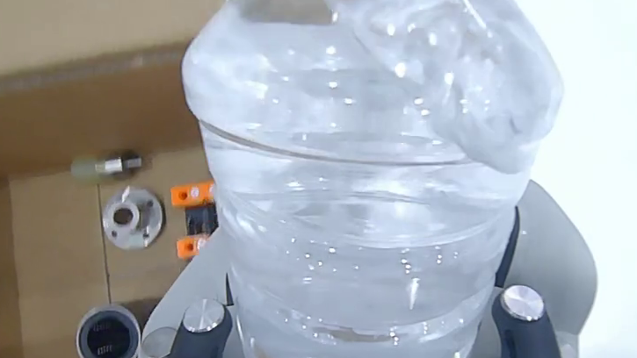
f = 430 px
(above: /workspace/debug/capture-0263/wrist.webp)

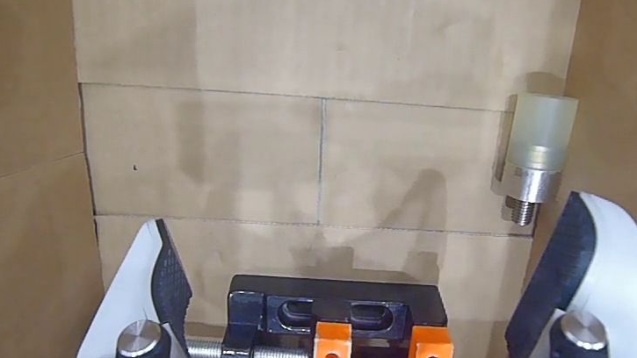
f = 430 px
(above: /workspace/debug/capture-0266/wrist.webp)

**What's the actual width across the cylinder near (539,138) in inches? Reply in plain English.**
Best guess: 1.0 inches.

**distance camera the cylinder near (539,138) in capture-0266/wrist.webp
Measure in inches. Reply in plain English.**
Somewhere near 7.2 inches.

